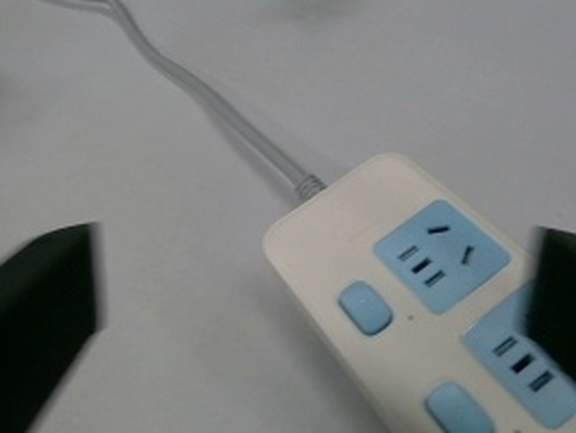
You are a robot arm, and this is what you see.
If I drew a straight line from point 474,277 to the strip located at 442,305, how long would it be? 0.015 metres
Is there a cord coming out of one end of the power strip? Yes, there is.
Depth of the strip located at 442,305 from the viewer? 0.156 metres
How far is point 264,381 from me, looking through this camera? 0.183 metres
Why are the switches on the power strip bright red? The switches are actually light blue, not red.
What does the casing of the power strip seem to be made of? Hard plastic
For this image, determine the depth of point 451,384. 0.144 metres
